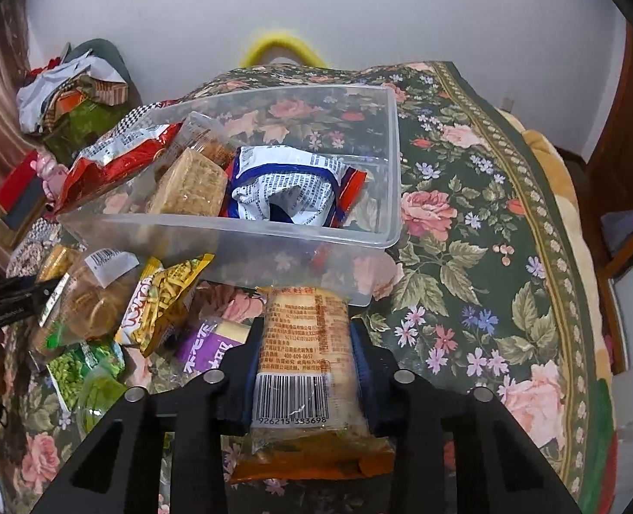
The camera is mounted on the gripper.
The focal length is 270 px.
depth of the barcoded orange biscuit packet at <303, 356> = 90 mm
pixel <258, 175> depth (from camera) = 164 mm
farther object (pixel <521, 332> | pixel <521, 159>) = Pixel <521, 159>
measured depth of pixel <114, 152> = 137 mm
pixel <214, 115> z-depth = 220 mm
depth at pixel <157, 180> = 174 mm
